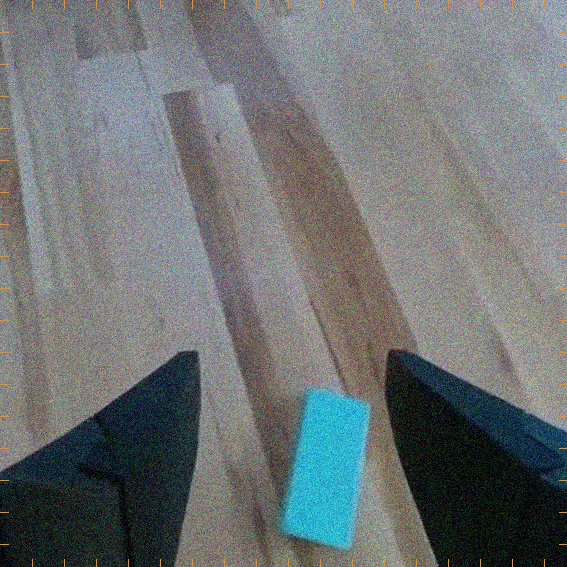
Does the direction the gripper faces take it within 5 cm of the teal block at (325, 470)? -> no
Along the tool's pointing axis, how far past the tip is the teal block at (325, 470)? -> 7.7 cm
